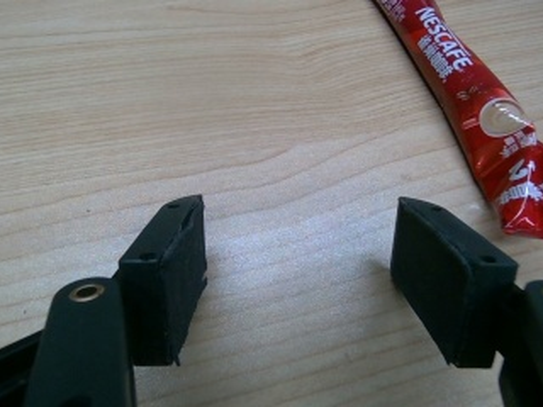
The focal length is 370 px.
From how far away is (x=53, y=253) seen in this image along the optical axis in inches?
4.36

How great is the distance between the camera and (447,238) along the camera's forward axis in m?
0.073

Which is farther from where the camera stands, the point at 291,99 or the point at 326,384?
the point at 291,99

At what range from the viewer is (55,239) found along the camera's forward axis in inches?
4.44

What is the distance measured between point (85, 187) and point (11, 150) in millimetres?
34

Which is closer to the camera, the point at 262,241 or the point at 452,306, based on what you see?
the point at 452,306

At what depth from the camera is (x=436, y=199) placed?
125 mm

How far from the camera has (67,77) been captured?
0.147 m

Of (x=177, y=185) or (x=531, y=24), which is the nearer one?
(x=177, y=185)

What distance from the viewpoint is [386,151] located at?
134mm

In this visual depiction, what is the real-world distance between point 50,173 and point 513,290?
0.444 ft

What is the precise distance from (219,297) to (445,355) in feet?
0.195

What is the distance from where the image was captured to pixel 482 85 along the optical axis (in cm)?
13.1

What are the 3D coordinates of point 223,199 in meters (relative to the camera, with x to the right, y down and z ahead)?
(-0.016, -0.001, 0.122)

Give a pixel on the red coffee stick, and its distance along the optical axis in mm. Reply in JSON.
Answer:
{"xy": [491, 109], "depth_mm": 126}

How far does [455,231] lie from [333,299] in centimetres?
4.3

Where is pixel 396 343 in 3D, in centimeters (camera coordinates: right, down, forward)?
(3.4, 3.8, 10.1)

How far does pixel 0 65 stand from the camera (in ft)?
0.492
